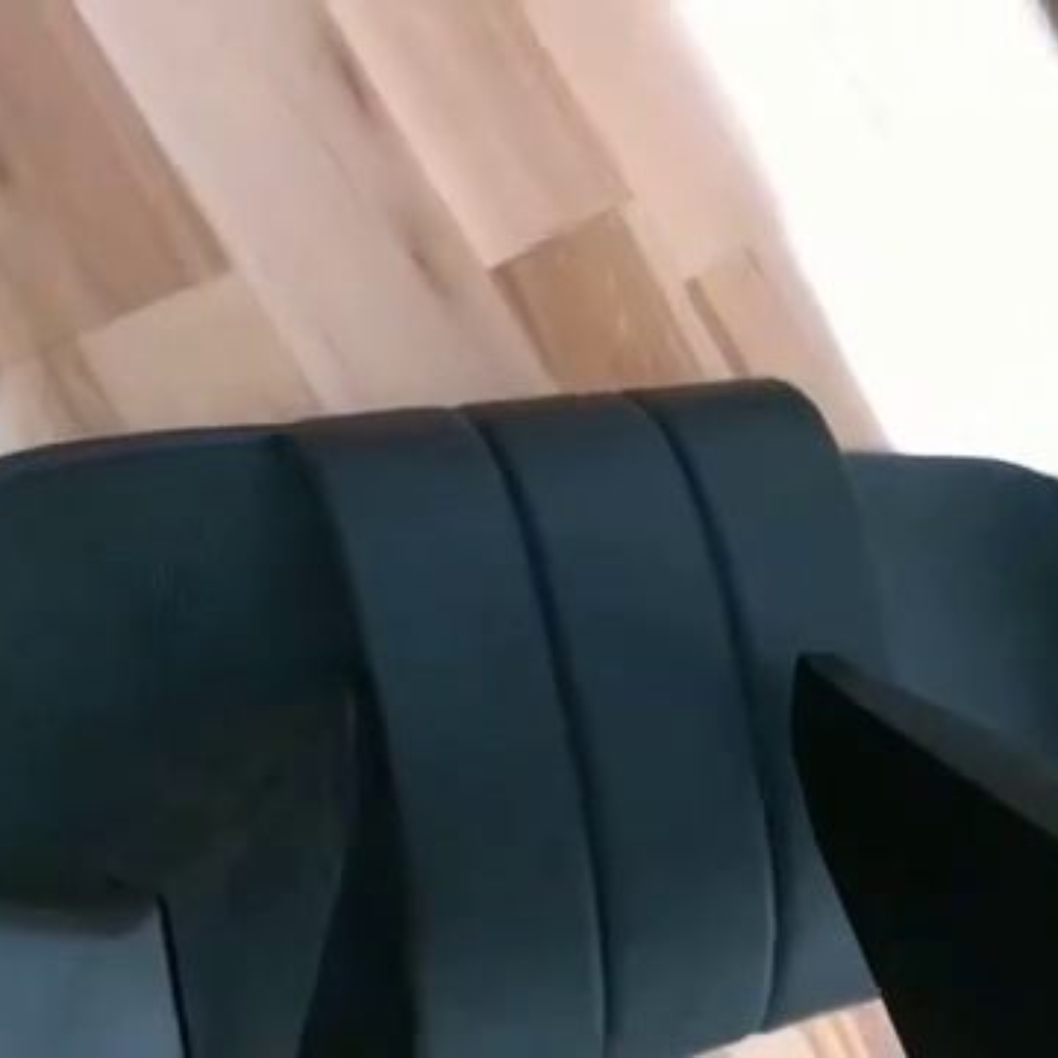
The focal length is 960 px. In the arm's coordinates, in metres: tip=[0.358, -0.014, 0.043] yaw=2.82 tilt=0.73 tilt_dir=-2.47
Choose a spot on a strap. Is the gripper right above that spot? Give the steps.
Strap: at (571, 674)
Where the gripper would land: (580, 693)
Error right in the picture: about -0.001 m
Error up in the picture: about 0.002 m
Picture right, in the arm's axes = (cos(yaw), sin(yaw)) = (cos(2.82), sin(2.82)) = (-0.949, 0.316)
Picture up, in the arm's axes = (-sin(yaw), cos(yaw)) = (-0.316, -0.949)
Move = error right * picture right + error up * picture up = -0.001 * (-0.949, 0.316) + 0.002 * (-0.316, -0.949) = (0.000, -0.002) m
Goal = tip + move = (0.358, -0.014) + (0.000, -0.002) = (0.358, -0.016) m
Length of the move = sqrt(0.000^2 + (-0.002)^2) = 0.002 m
Lined up (within 0.02 m)? 0.002 < 0.02, so yes
